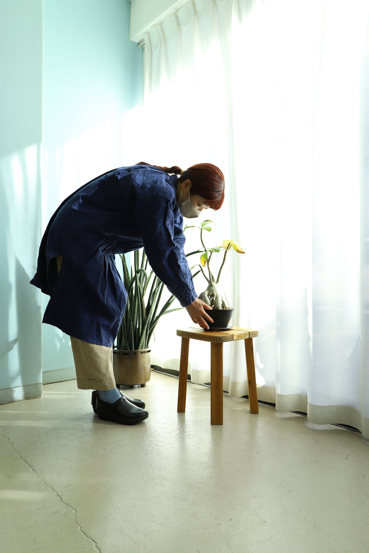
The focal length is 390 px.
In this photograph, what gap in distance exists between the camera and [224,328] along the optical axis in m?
1.84

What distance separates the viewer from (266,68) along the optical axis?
209cm

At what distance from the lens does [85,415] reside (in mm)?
1888

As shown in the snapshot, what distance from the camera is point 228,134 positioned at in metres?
2.29

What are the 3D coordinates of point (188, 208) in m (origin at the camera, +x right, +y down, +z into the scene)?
(0.02, -0.30, 1.73)

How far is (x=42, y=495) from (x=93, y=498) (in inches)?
6.0

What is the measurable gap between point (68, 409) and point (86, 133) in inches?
73.6

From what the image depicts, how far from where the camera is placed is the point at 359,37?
1643mm

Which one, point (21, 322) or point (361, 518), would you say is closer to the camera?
point (361, 518)

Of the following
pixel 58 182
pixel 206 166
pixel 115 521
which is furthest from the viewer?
pixel 58 182

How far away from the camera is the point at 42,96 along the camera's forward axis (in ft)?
7.22

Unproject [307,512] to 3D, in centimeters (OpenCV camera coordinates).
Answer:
(34, 66, 108)

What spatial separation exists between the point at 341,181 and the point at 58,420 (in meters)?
1.68

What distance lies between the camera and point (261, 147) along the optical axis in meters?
2.12

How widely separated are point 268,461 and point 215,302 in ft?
2.31

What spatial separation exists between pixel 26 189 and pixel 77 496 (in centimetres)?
163

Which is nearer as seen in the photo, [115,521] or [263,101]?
[115,521]

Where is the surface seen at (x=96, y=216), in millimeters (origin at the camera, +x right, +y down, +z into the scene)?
(-376, -258, 1674)

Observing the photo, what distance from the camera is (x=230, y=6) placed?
232cm

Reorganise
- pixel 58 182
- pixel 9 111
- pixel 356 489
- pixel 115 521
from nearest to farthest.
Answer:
pixel 115 521, pixel 356 489, pixel 9 111, pixel 58 182

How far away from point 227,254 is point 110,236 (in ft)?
2.65

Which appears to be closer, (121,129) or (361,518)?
(361,518)

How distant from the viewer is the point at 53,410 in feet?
6.43
